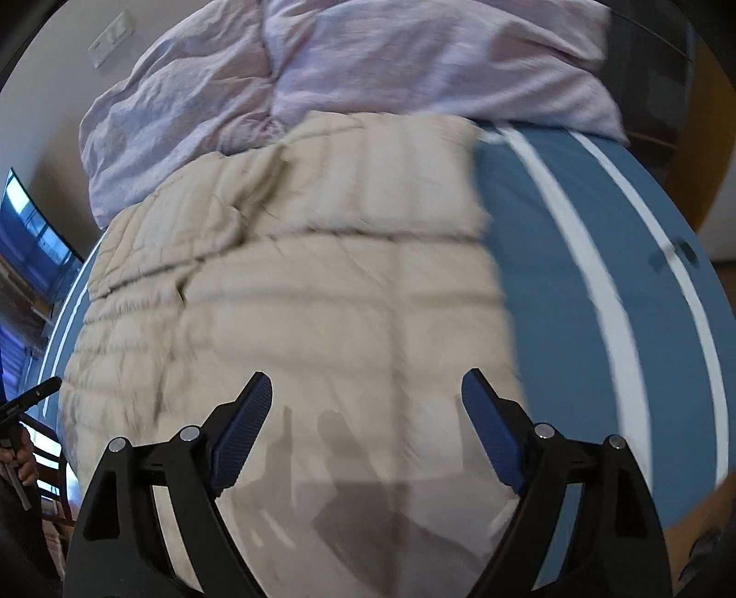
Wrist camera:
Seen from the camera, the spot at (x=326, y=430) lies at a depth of 5.6 inches.
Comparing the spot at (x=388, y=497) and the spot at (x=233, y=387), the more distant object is the spot at (x=233, y=387).
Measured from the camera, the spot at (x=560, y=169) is 9.9 inches away.
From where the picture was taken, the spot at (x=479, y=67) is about 10.2 inches away.
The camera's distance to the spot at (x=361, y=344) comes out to 6.5 inches.
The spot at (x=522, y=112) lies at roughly 11.7 inches from the camera.
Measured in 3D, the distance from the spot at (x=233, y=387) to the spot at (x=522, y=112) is 18.5 inches.
